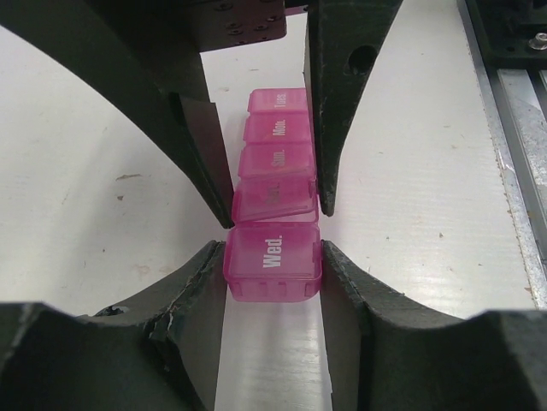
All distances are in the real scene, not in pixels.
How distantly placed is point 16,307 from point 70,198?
0.669 feet

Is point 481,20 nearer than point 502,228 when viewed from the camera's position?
No

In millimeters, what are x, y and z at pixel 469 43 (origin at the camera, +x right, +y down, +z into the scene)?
(157, -133, 266)

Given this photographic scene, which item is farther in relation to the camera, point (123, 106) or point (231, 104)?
point (231, 104)

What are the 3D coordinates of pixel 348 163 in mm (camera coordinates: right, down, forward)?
(47, -28, 211)

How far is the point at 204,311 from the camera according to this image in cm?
9.8

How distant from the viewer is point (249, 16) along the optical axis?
116 millimetres

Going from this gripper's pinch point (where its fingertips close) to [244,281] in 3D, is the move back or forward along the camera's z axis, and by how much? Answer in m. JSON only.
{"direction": "back", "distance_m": 0.019}

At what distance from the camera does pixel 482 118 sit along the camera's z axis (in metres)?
0.224

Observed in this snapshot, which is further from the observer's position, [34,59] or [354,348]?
[34,59]

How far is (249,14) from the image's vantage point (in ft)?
0.376

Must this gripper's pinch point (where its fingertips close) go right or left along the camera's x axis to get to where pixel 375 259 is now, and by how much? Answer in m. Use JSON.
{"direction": "right", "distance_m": 0.054}

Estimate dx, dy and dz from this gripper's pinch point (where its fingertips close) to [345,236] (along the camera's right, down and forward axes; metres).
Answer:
(0.040, -0.003, 0.036)

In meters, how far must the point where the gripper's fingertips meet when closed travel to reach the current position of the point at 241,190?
0.032

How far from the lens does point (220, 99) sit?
24.8 centimetres

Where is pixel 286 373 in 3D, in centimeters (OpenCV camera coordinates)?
(0.6, 7.5, 15.2)

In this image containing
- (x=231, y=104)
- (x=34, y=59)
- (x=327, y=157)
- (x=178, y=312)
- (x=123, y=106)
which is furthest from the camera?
(x=34, y=59)

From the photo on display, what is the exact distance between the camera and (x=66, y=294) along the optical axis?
0.178 m

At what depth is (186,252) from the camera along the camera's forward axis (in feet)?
0.612

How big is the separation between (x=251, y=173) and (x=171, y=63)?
0.069 m

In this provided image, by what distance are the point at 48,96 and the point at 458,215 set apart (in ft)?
1.009

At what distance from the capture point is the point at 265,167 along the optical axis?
0.166 m

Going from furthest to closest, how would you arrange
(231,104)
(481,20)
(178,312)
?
(481,20), (231,104), (178,312)

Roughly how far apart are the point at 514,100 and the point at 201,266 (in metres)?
0.249

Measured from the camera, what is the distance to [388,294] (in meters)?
0.087

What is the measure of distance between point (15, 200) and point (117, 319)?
204mm

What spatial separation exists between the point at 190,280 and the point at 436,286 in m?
0.130
